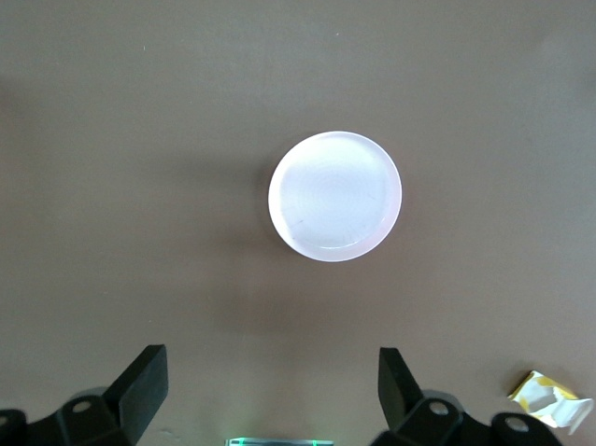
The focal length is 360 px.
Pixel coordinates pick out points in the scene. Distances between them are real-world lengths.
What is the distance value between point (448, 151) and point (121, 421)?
1.638 feet

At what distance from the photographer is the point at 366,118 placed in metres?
0.484

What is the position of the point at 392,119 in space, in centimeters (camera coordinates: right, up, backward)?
(12.8, 13.9, -48.6)

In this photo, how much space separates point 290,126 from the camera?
0.482m

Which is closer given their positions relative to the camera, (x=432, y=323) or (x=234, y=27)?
(x=234, y=27)

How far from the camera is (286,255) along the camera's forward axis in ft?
1.763

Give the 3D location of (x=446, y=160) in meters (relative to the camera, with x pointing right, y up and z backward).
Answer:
(0.209, 0.088, -0.506)

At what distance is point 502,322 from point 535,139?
298 mm

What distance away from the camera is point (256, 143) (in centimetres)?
48.6

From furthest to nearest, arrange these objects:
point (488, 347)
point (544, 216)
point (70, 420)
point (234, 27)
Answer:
point (488, 347)
point (544, 216)
point (234, 27)
point (70, 420)

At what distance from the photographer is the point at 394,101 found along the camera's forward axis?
47.8 cm

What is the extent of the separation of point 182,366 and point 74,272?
22.1 centimetres

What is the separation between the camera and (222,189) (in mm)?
503

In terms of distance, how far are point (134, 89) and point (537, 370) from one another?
30.83 inches

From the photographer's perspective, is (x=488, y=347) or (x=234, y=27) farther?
(x=488, y=347)

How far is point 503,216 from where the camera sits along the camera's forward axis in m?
0.537

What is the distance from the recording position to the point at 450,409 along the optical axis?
103 mm

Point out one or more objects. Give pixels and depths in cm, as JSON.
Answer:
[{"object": "pink plate", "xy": [335, 197], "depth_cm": 51.0}, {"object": "yellow-white scrap", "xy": [551, 396], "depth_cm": 61.9}]
